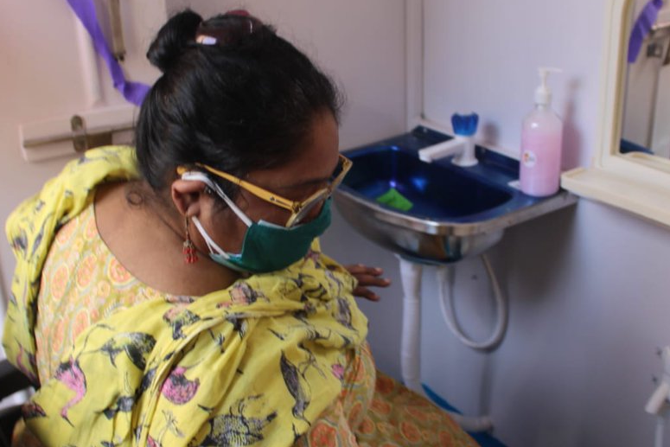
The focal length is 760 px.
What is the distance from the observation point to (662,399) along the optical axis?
4.56 ft

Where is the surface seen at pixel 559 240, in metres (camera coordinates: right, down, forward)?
(0.49, 0.04, 1.64)

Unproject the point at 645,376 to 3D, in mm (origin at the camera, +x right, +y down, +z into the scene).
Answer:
(633, 312, 1519)

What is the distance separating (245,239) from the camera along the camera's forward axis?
968mm

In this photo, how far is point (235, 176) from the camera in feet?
3.06

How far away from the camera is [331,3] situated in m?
1.80

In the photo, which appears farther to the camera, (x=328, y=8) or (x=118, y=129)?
(x=328, y=8)

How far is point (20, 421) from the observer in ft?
3.52

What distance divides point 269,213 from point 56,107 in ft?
2.16

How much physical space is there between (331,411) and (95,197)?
0.49 metres

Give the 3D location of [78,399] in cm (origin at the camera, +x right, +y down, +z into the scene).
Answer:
(-30, 20, 88)

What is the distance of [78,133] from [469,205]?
0.85 meters

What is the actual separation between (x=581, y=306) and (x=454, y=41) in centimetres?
69

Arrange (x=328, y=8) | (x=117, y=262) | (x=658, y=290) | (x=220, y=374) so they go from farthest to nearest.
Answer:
(x=328, y=8)
(x=658, y=290)
(x=117, y=262)
(x=220, y=374)

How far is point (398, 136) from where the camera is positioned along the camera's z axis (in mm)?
1986

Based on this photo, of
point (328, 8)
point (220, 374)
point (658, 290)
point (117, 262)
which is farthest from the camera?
point (328, 8)

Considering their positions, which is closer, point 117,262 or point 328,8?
point 117,262

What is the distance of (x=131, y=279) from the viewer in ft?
3.15

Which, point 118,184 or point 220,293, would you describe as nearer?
point 220,293

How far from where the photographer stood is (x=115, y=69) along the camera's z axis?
4.73 feet

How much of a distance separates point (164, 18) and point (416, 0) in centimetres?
68

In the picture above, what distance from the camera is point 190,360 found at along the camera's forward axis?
0.82 meters

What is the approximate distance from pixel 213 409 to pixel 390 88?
130 centimetres
